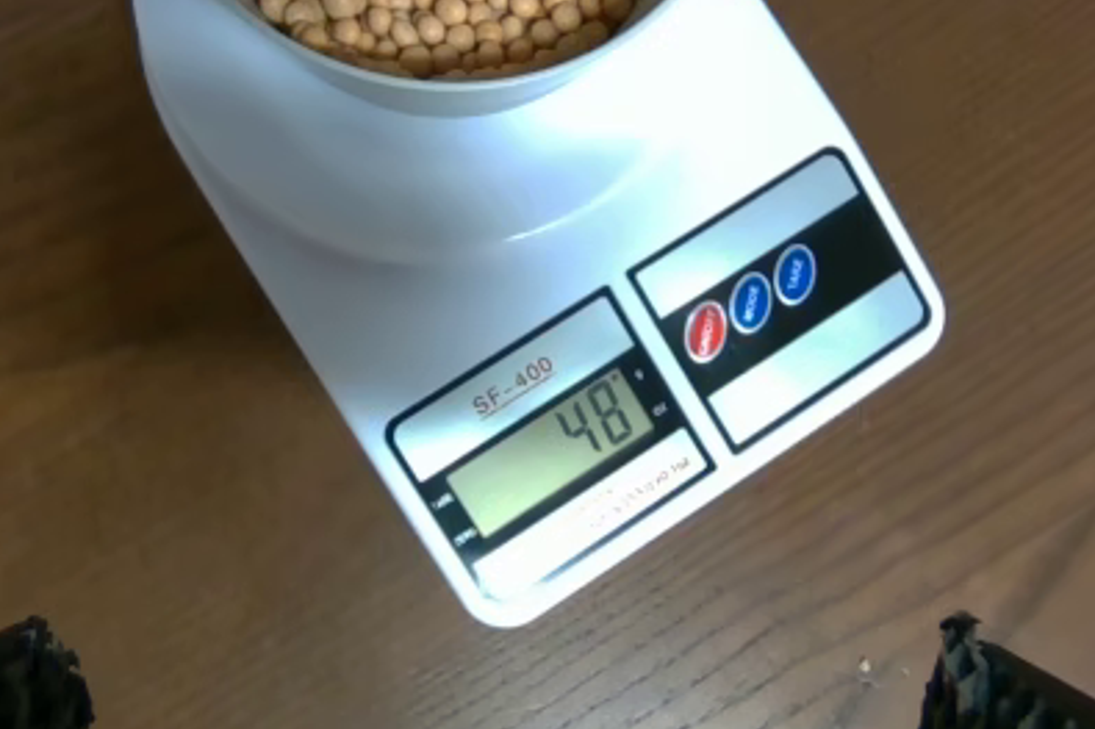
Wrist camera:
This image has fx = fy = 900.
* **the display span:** 5.1 centimeters
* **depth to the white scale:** 22.8 centimeters
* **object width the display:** 1.8 centimeters
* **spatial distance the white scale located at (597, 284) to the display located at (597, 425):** 3.6 centimeters
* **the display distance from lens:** 22.8 centimeters
